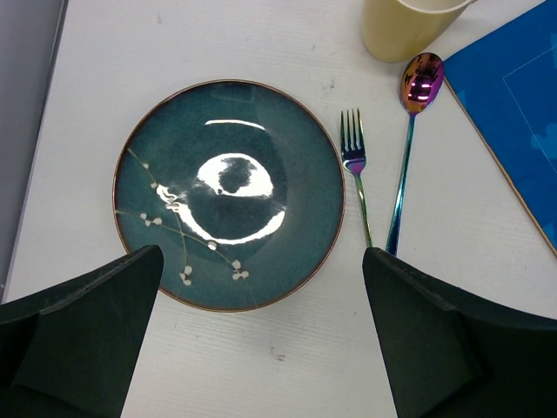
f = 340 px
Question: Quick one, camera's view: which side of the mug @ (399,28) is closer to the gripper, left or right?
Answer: left

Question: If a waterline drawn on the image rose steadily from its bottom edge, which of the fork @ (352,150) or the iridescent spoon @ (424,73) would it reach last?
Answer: the iridescent spoon

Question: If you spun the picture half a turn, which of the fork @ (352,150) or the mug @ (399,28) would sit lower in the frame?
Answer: the mug

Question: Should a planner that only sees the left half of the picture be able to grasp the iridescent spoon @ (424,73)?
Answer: no

